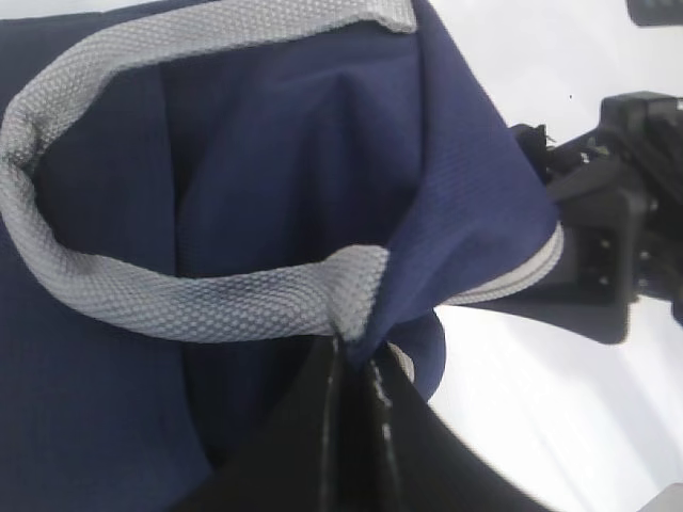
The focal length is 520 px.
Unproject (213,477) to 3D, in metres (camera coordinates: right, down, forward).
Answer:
(-0.016, 0.031, 0.068)

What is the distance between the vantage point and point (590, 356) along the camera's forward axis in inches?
19.05

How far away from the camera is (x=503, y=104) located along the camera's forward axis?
52.5 cm

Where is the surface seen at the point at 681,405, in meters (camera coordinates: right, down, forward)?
(0.339, 0.167, 0.527)

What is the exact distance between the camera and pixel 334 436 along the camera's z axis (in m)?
0.083

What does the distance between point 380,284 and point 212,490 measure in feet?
0.189

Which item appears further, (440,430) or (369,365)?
(369,365)

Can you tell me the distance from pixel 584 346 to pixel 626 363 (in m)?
0.058

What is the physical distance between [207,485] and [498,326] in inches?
16.03

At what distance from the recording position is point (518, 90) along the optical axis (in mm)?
541

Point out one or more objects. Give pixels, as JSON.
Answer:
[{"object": "grey handle", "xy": [161, 303]}]

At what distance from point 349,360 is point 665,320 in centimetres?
55.8

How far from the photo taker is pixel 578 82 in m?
0.596

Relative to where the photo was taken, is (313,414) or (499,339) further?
(499,339)

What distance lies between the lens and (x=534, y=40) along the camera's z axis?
0.577 m

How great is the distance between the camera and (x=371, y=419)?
0.086m

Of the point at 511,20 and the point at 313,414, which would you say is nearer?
the point at 313,414

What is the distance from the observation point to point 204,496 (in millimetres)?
63
